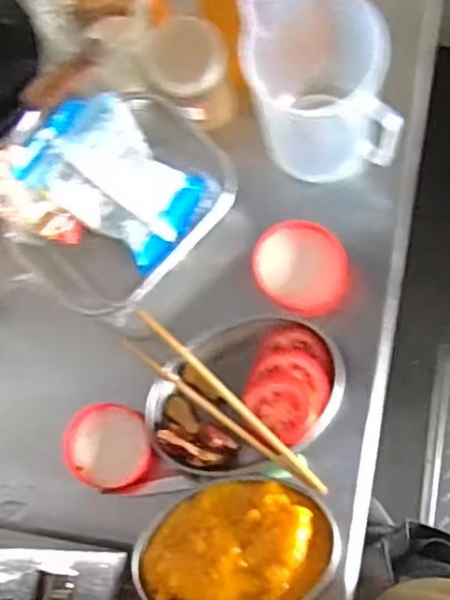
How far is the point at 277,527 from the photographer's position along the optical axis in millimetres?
581

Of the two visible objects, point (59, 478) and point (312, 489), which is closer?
point (312, 489)

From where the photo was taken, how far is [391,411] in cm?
141.1

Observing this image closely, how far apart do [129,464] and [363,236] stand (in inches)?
12.63

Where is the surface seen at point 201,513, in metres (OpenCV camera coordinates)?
(-0.023, 0.195, 0.617)

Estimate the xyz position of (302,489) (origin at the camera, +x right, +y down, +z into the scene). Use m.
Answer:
(0.069, 0.168, 0.597)

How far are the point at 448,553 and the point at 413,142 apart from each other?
546mm

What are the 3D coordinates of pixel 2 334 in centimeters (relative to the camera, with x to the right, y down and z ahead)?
(-21.9, 3.7, 72.0)

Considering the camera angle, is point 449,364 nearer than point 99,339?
No

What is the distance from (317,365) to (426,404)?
871mm

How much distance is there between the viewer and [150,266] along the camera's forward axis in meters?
0.691

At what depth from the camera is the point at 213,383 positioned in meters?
0.630

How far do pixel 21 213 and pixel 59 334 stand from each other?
0.113 metres

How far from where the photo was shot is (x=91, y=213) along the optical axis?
2.267 feet

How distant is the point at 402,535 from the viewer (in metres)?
0.946

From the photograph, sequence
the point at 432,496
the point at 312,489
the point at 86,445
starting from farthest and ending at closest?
the point at 432,496
the point at 86,445
the point at 312,489

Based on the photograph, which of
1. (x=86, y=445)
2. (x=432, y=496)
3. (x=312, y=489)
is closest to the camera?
(x=312, y=489)

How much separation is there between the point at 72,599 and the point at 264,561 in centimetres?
16.4

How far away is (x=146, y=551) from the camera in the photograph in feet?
2.017

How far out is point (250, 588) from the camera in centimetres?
59.0

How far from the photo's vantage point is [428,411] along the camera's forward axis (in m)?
1.415

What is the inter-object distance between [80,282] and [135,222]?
8.0 cm

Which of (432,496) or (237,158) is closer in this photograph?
(237,158)
